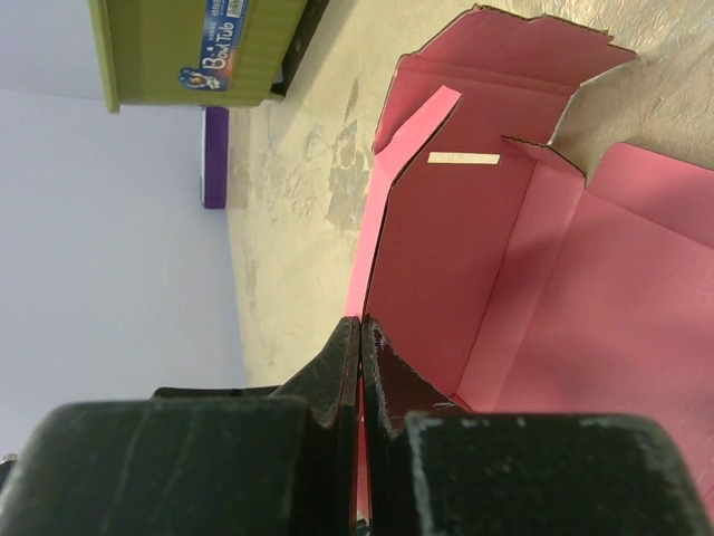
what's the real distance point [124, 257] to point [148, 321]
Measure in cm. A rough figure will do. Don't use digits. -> twelve centimetres
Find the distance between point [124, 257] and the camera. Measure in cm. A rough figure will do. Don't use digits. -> seventy-seven centimetres
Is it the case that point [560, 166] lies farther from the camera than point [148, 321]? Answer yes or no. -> no
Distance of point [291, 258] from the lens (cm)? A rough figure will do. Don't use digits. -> forty-eight centimetres
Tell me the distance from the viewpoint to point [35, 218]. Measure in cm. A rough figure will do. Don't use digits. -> seventy-three centimetres
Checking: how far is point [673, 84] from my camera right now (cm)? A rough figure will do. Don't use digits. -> thirteen centimetres
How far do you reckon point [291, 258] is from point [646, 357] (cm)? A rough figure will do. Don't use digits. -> thirty-eight centimetres
